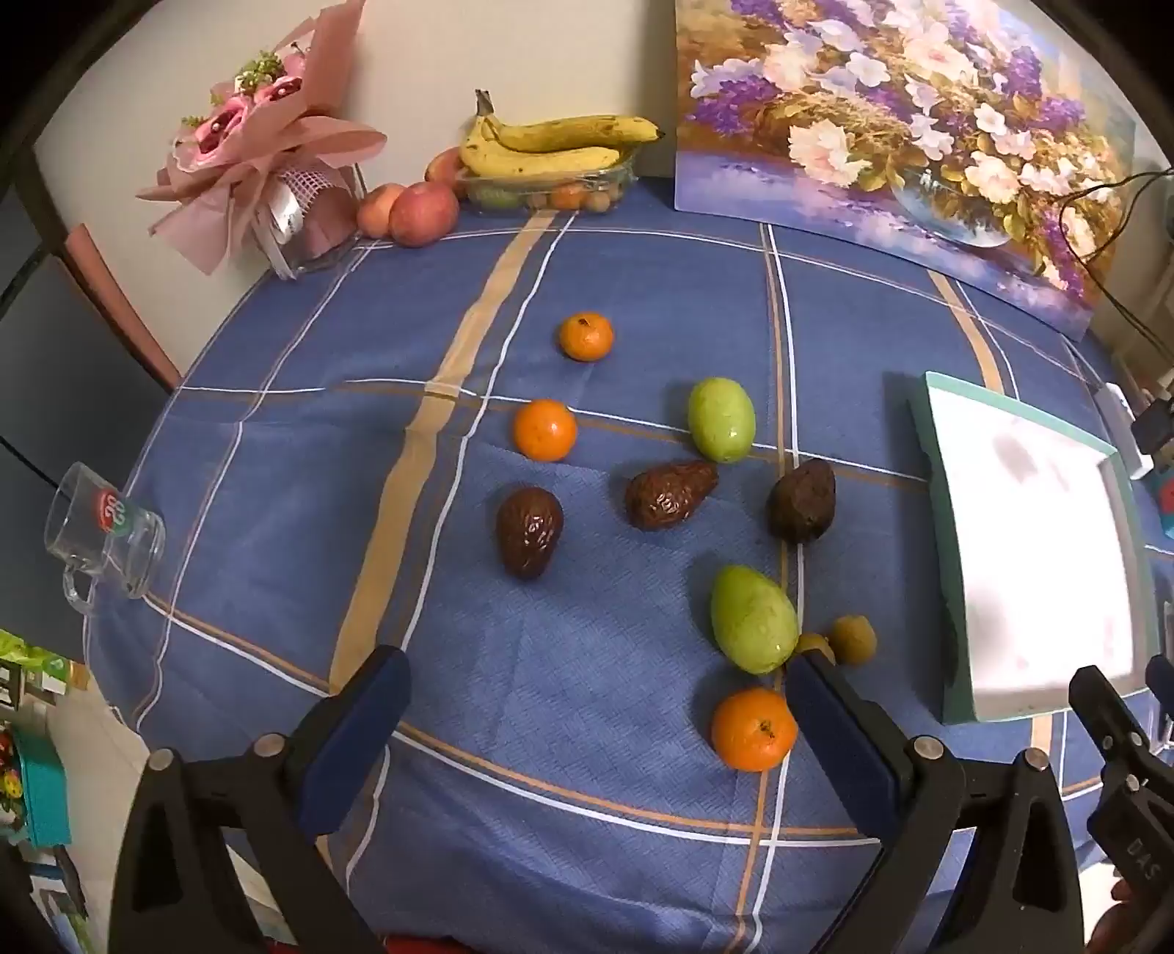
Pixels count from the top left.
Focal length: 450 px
**how far apart the blue plaid cloth seen at (328, 468) and the dark brown wrinkled avocado seen at (527, 514)
In cm, please. Answer in a sentence.**
I'd say 16.4 centimetres.

**Which one is more in the foreground, the dark brown wrinkled avocado seen at (527, 514) or the blue plaid cloth? Answer in a sentence.**
It's the dark brown wrinkled avocado.

**Tell me how wide the dark brown wrinkled avocado seen at (527, 514) is. In cm, please. Answer in a sentence.**
I'd put it at 3.2 centimetres.

